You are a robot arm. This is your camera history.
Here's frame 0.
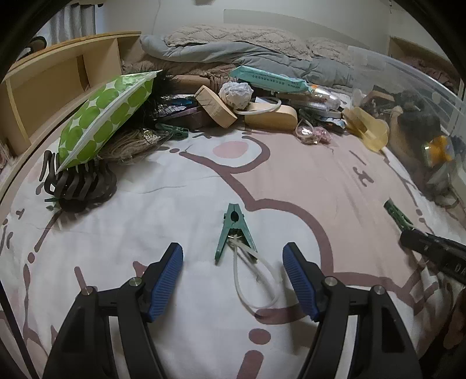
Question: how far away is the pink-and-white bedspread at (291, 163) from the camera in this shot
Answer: 8.2 in.

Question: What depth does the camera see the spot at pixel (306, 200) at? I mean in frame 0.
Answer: 6.5 in.

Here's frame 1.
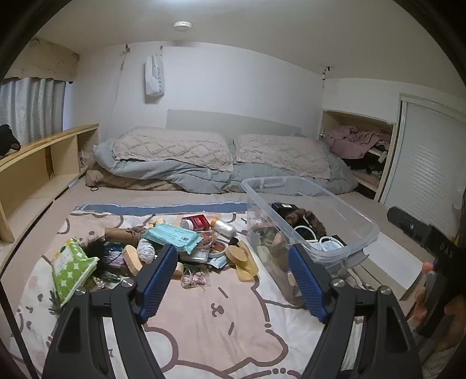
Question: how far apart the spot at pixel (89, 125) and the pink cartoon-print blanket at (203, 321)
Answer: 52.1 in.

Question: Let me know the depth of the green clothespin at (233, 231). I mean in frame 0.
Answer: 5.5 in.

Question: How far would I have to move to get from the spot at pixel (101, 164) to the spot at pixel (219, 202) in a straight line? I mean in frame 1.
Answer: 25.5 in.

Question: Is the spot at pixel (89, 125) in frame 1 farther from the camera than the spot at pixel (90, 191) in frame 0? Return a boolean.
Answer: True

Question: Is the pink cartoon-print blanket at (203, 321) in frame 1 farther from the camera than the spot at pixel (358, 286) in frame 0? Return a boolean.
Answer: True

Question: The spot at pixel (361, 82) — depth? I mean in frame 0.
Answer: 23.4 in.

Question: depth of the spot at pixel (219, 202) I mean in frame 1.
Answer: 33.4 in.

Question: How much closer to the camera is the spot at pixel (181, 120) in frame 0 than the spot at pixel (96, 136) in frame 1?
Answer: 30.0 in.

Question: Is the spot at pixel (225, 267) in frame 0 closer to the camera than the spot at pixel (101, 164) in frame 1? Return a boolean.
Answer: True

